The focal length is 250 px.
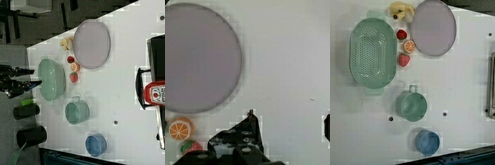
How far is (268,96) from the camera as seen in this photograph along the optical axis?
53.4cm

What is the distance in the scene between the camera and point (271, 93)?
534 millimetres

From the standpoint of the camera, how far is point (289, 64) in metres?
0.54

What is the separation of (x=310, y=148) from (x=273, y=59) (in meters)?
0.20

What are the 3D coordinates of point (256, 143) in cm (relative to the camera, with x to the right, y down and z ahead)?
(0.4, 2.9, 11.9)

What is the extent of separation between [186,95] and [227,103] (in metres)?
0.08

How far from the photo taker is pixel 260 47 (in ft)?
1.73

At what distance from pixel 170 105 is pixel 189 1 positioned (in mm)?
215

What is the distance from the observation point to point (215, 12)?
1.682ft

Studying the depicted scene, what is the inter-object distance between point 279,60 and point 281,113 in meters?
0.11

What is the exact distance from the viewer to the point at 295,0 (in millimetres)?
536

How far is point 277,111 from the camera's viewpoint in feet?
1.76

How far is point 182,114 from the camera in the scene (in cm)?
52.2

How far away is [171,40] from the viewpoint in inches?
19.99

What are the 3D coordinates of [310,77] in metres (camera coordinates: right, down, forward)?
(0.134, -0.011, 0.541)

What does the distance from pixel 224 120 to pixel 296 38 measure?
22.9cm

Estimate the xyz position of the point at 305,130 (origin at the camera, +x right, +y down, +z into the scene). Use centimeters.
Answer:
(12.3, 10.2, 53.9)

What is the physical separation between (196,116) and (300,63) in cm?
24.5
